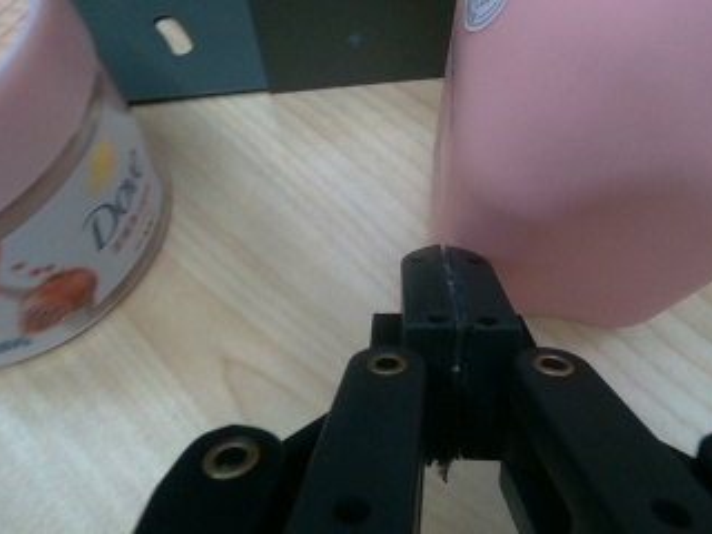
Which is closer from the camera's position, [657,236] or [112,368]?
[657,236]

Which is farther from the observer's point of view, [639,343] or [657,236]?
[639,343]

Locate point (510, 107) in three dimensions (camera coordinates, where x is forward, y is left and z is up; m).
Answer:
(0.090, -0.029, 0.030)

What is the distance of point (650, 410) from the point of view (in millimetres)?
126

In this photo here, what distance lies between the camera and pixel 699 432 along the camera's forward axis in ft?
0.403

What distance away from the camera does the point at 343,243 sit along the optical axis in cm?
15.1

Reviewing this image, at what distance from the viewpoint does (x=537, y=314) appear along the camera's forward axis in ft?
0.435

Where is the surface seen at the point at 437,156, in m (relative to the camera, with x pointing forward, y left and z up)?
(0.149, -0.026, 0.034)

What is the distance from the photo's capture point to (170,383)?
13.3 cm

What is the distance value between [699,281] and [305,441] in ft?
0.318

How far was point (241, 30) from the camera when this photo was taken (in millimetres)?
195

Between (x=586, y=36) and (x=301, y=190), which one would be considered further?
(x=301, y=190)

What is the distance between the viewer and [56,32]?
100 millimetres

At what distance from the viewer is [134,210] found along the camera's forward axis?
134mm

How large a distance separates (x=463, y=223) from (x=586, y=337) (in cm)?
6.8

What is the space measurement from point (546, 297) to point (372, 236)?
5.9 cm

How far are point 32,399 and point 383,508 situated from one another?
0.398 feet

